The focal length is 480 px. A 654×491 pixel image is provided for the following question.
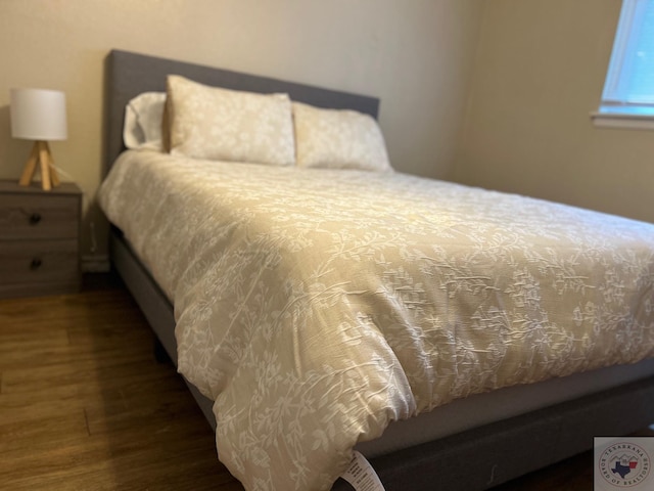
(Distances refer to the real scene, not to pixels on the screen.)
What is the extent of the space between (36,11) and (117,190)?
87 centimetres

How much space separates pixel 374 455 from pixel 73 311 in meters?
1.59

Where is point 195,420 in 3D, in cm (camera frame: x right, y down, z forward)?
(-39, 51, 140)

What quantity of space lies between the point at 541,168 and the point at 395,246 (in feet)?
7.82

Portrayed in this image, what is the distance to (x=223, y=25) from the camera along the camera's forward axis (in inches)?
97.8

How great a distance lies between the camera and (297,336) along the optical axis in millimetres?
805

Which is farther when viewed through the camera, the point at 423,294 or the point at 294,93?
the point at 294,93

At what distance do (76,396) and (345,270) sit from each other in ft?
3.50

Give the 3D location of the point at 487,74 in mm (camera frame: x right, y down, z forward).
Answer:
(1125, -1196, 3326)

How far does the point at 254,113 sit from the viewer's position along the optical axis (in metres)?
2.32

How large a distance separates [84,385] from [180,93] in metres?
1.32

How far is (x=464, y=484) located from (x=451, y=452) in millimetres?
111

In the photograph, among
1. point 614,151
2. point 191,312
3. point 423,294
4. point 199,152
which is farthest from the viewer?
point 614,151

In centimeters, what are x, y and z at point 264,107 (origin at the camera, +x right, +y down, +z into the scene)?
(-31, -68, 236)

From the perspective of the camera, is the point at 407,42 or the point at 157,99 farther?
the point at 407,42

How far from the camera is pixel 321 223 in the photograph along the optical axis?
3.38 ft

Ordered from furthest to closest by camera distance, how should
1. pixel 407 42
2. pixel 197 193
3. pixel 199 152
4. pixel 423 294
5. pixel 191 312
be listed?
pixel 407 42 > pixel 199 152 > pixel 197 193 > pixel 191 312 > pixel 423 294

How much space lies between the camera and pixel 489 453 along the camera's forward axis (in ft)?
3.50

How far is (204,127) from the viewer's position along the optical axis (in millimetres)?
2170

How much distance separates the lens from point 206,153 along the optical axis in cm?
219

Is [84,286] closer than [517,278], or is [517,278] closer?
[517,278]

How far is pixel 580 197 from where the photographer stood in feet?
8.95

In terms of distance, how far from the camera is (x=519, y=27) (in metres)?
3.08
